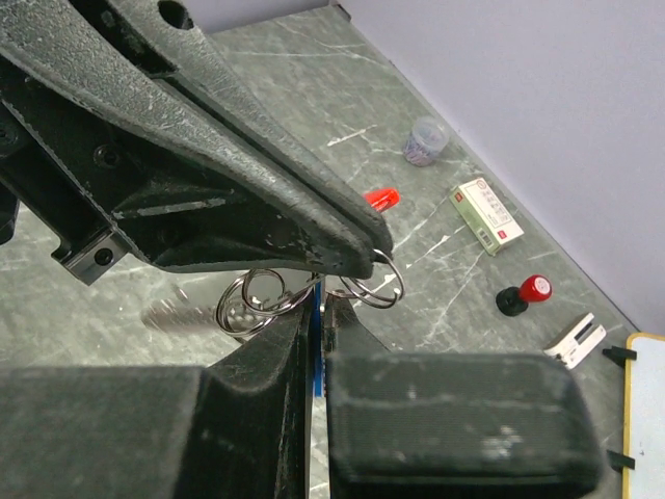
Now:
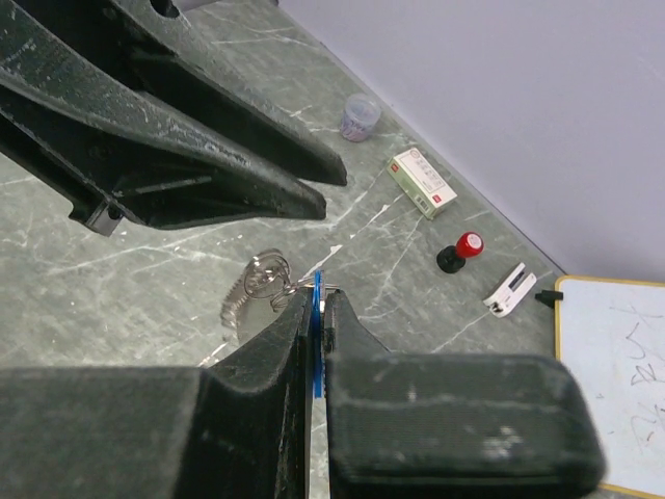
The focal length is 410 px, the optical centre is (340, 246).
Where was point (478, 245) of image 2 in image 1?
[546, 291]
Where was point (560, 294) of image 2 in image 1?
[633, 353]
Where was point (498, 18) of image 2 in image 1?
[591, 48]
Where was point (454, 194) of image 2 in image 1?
[521, 231]
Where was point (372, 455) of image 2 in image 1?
on the gripper
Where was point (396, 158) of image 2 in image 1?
[461, 187]
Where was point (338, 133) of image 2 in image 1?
[401, 156]
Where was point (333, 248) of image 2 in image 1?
[387, 277]
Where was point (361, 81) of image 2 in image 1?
[428, 103]
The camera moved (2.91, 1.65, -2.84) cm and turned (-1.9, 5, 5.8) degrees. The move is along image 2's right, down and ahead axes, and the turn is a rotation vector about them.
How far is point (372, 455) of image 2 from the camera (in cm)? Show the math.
Match in image 1: it moves with the camera, so can't triangulate
Depth: about 3.1 cm
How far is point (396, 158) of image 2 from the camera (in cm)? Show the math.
Match in image 1: (461, 187)
Lens distortion: small
With the camera's turn undone = (461, 187) rotated by (1.9, -5, -5.8) degrees = (417, 164)
Disparity in x = 417 - 396 = 21 px
Pixels from centre = 417 - 340 = 77 px
Depth = (focal length * move right - pixels from centre * move ahead) / disparity = (410 * 2.91 - 77 * (-2.84)) / 21 = (1193.1 - (-218.68)) / 21 = 1411.78 / 21 = 67.2 cm
